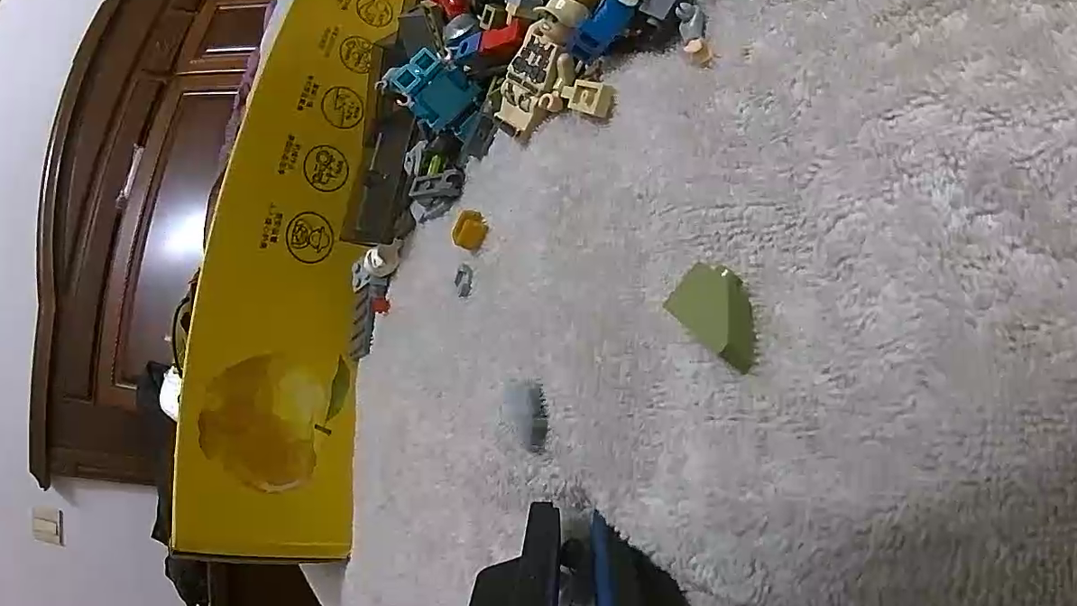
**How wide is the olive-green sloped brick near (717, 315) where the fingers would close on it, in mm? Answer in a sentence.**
Measured across, the olive-green sloped brick near (717, 315) comes to 15 millimetres.

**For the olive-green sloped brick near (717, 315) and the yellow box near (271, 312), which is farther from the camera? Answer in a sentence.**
Between the olive-green sloped brick near (717, 315) and the yellow box near (271, 312), the object deeper in the scene is the yellow box.

